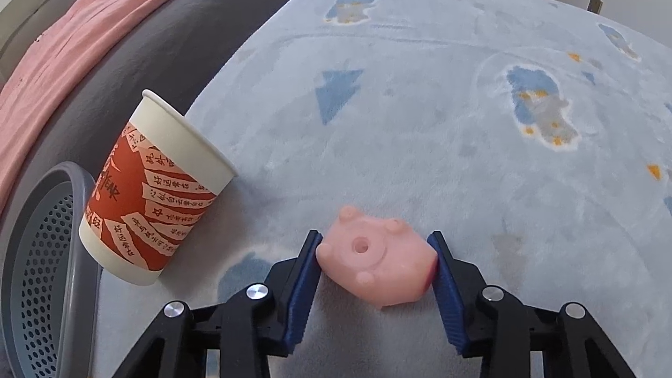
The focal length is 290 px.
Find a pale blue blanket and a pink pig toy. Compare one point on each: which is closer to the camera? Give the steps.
Pale blue blanket: at (469, 96), depth ≈ 18.4 cm
Pink pig toy: at (375, 265), depth ≈ 9.8 cm
Comparison: 9.8 < 18.4
Closer to the camera: pink pig toy
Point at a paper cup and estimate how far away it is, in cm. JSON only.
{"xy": [150, 199], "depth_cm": 9.4}
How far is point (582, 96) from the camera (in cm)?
18.3
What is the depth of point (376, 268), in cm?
9.7
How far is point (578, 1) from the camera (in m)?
0.855
